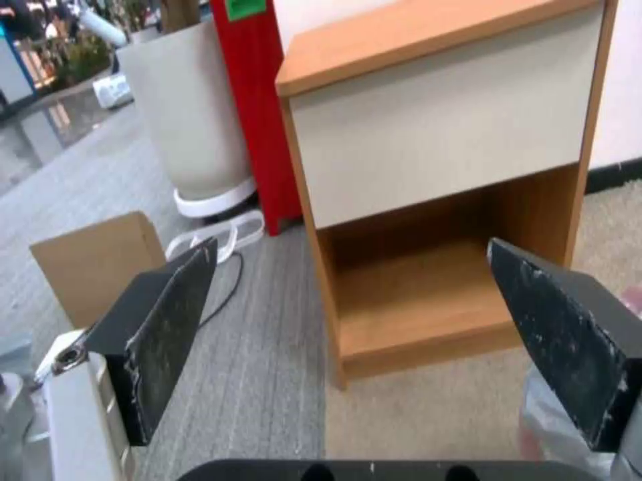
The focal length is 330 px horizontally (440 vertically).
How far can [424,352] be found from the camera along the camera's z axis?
0.592m

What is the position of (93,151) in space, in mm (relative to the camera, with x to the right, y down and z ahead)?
(-1667, -483, 2380)

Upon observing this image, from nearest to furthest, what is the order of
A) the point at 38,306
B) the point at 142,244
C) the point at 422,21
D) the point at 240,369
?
1. the point at 422,21
2. the point at 240,369
3. the point at 142,244
4. the point at 38,306

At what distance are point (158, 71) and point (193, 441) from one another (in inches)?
29.09

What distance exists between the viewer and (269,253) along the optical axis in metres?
0.983

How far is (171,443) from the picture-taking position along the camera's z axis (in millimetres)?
617

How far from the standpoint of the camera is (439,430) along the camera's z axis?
0.524 metres

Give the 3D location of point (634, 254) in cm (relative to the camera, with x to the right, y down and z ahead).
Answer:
(67.1, 2.5, 68.9)

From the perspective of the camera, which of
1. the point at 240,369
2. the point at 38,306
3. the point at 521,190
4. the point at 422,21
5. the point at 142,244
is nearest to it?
the point at 422,21

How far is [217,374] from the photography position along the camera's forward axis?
71.2 centimetres

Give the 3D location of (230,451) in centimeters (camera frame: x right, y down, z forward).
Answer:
(-16.3, 28.7, 58.3)

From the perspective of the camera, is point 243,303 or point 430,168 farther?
point 243,303

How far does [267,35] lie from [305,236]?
0.429 m

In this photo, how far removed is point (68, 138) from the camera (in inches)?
114.14

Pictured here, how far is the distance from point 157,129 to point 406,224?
77.2 centimetres

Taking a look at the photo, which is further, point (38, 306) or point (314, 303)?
point (38, 306)

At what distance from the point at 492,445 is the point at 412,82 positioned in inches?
16.52

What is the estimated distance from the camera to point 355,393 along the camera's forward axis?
0.603 m

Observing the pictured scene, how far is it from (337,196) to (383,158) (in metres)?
0.073

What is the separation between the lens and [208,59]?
0.934 meters

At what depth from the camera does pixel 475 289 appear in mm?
617

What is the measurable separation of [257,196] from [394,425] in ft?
2.742
